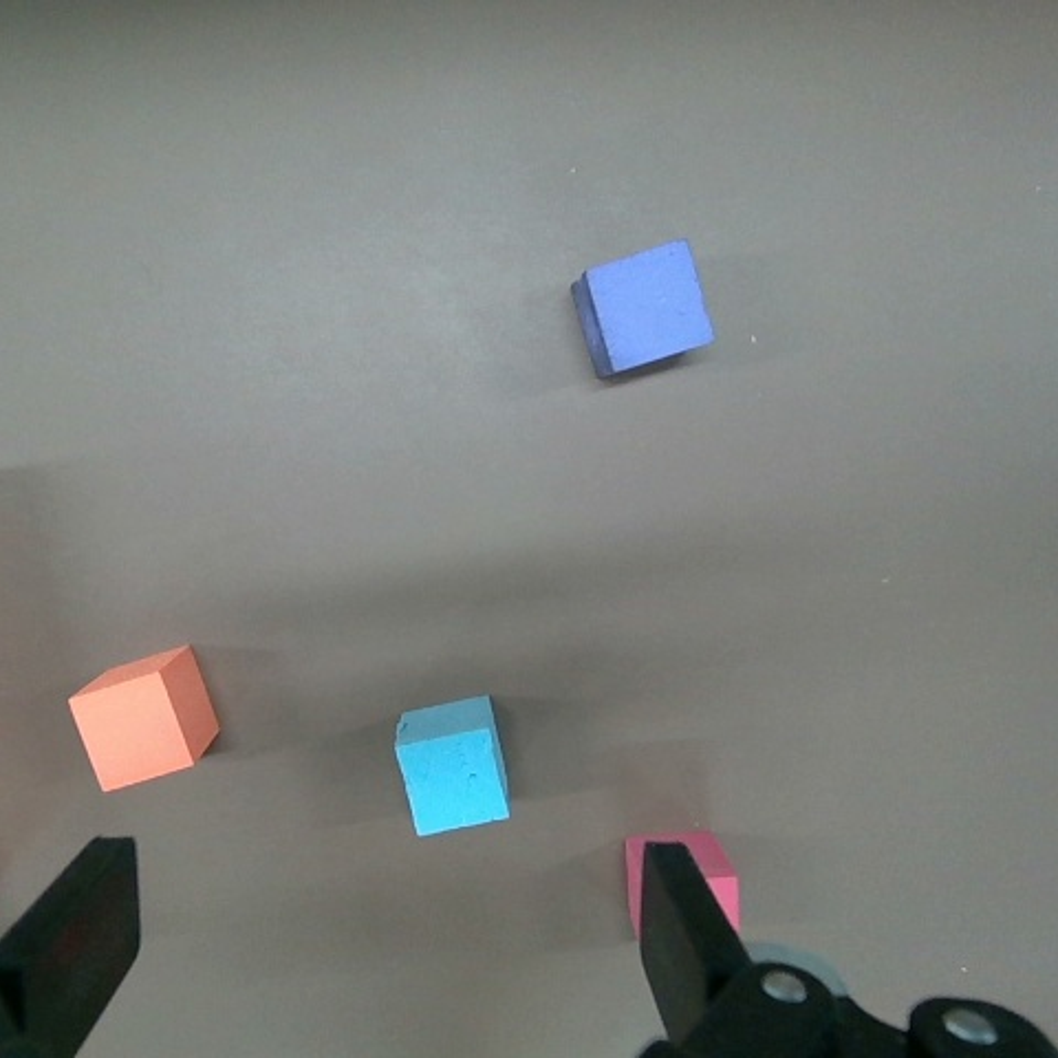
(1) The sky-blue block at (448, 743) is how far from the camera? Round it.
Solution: around 50 cm
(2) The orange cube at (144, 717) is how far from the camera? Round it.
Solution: around 51 cm
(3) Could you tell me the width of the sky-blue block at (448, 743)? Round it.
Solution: around 6 cm
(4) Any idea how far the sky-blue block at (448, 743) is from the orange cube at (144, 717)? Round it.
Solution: around 18 cm
